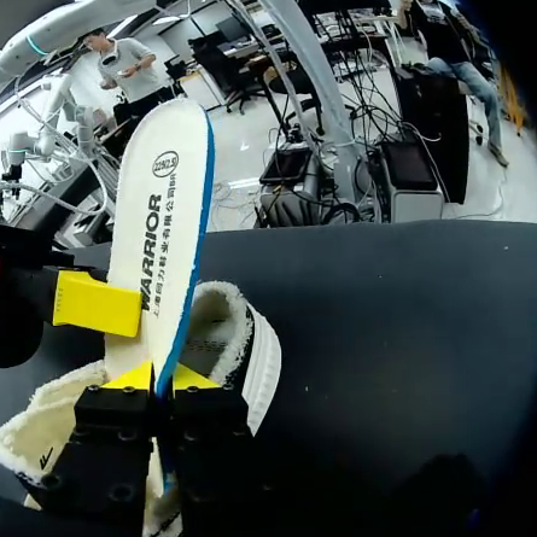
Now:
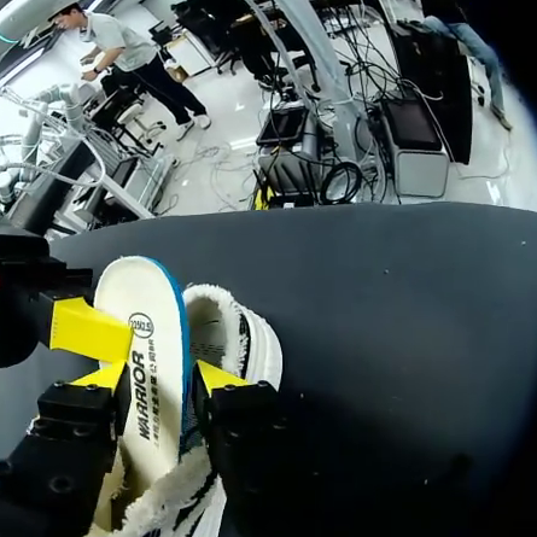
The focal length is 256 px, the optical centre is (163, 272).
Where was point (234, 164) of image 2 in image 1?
[236, 202]
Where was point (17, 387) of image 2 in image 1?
[7, 389]
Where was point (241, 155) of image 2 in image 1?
[244, 193]
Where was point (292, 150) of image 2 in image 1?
[294, 189]
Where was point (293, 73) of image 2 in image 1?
[300, 115]
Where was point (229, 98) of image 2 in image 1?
[236, 137]
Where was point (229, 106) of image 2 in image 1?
[235, 145]
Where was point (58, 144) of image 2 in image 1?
[66, 164]
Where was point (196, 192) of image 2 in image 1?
hidden
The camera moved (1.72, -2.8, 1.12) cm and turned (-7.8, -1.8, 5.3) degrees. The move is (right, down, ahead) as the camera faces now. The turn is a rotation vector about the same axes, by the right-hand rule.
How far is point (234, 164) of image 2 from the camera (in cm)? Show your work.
Same point in image 1: (236, 202)
Lens distortion: too large to triangulate
Estimated depth ~ 150.0 cm
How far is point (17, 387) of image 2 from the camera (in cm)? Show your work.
Same point in image 1: (7, 389)
Lens distortion: too large to triangulate
Estimated depth ~ 35.9 cm
